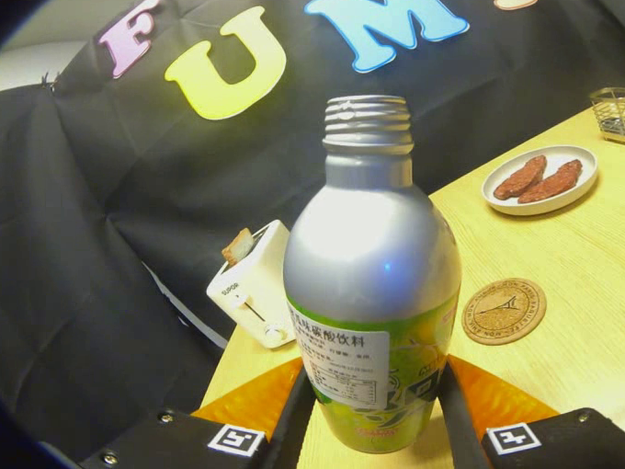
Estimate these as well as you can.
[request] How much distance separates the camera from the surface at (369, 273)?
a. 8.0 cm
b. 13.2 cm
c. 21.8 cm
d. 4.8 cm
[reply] a. 8.0 cm
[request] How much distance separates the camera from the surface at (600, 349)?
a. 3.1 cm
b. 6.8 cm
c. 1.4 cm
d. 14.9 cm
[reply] d. 14.9 cm
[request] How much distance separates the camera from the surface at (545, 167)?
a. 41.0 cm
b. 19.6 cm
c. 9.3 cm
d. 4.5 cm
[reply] a. 41.0 cm
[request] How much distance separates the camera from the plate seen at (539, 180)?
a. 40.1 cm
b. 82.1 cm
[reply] a. 40.1 cm
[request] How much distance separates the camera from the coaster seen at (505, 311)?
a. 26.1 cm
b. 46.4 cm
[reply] a. 26.1 cm
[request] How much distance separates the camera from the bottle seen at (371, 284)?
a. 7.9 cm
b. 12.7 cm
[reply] a. 7.9 cm
